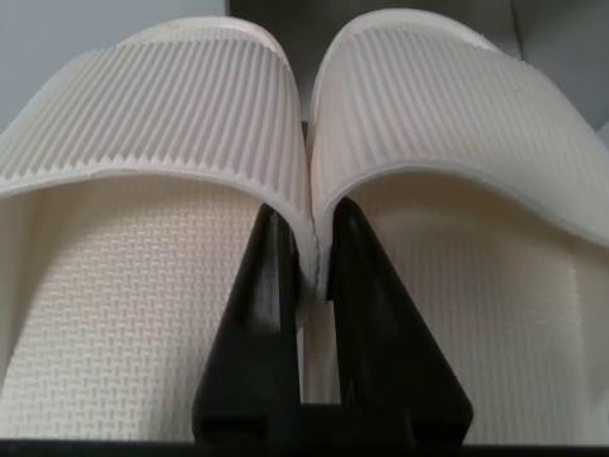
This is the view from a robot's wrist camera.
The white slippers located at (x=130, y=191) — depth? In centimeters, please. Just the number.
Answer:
12.2
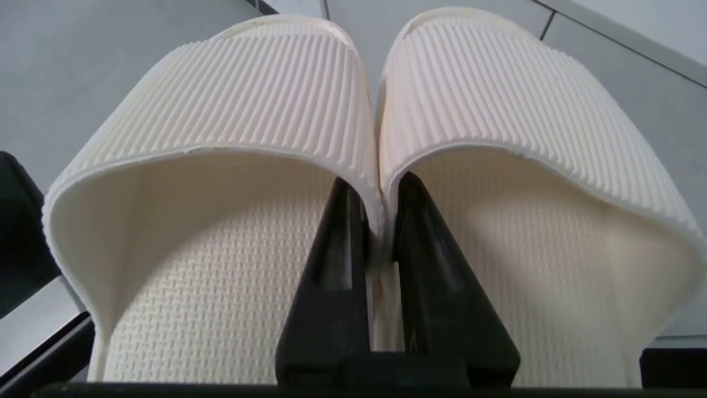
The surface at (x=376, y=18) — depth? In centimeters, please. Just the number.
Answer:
43.4
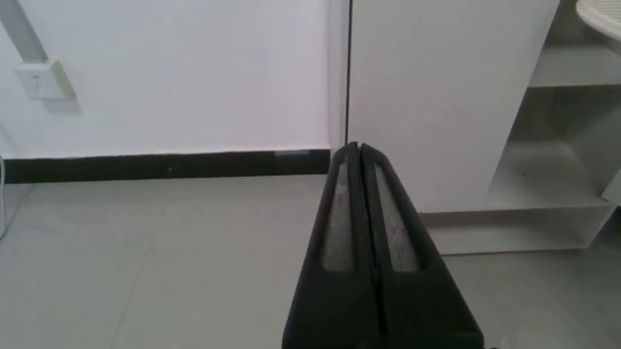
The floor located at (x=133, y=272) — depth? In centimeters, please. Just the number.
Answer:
82.8
